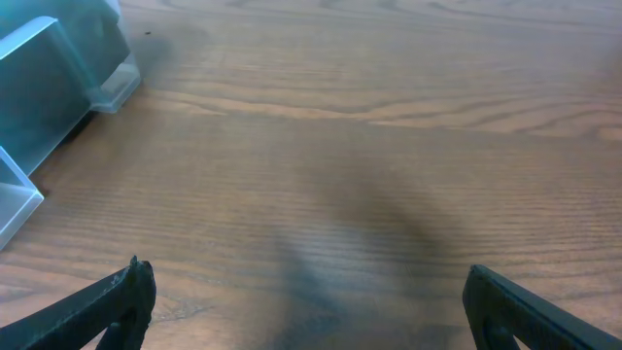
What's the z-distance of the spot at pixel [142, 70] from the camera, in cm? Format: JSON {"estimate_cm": 36.0}
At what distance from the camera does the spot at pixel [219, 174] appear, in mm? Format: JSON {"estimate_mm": 267}
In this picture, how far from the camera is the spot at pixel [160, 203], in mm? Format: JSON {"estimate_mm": 248}
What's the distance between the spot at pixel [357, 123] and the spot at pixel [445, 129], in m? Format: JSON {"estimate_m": 0.086}
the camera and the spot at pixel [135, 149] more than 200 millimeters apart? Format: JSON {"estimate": true}
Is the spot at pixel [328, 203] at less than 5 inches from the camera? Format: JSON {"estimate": false}
